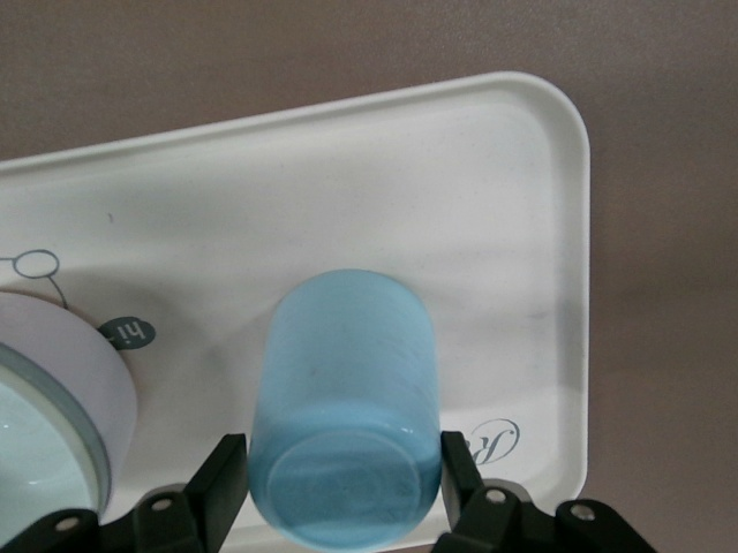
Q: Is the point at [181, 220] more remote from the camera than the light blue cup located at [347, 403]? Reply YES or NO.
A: YES.
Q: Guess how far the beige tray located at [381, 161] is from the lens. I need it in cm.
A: 17.4
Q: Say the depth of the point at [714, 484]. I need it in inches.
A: 9.5
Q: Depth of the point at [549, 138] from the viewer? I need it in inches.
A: 6.8
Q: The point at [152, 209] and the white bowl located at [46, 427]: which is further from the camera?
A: point at [152, 209]
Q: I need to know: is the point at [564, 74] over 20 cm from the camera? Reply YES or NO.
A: NO.
